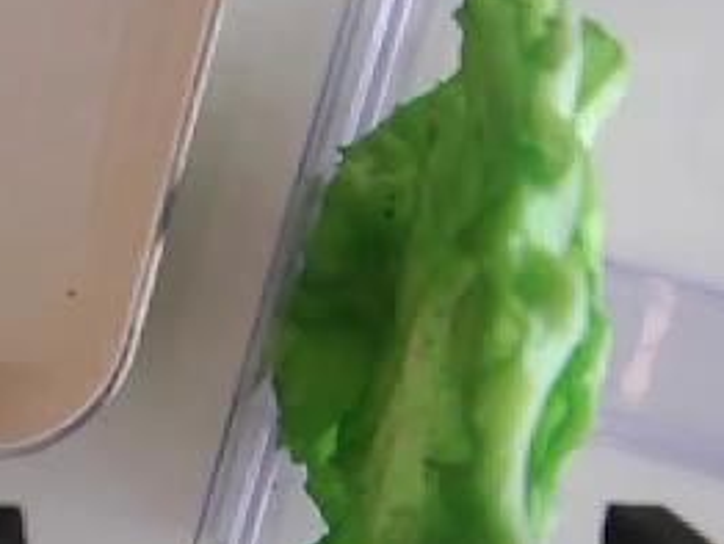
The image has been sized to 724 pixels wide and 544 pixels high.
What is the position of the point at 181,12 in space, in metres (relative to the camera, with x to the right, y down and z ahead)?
(-0.033, -0.047, 0.243)

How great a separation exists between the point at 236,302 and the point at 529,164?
129 mm

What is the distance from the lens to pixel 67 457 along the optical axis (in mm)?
263

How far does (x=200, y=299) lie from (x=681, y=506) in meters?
0.10

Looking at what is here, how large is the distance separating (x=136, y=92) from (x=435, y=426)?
0.435 feet

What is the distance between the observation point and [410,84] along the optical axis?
9.66 inches

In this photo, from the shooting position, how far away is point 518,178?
0.13m

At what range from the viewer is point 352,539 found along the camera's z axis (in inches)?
7.89

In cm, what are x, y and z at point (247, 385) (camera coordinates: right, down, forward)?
(-2.2, 2.2, 25.7)

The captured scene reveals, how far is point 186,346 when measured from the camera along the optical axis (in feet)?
0.84

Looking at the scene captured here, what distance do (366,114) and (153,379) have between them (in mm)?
65

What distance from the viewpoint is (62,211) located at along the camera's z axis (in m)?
0.25

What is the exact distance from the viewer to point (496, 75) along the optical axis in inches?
5.66

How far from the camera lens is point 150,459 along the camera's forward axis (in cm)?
26.1

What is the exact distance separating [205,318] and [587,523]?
0.08 meters

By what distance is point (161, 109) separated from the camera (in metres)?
0.25

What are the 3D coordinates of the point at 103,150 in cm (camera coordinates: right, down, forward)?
(-4.8, -2.3, 25.0)

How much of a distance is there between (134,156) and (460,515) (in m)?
0.14
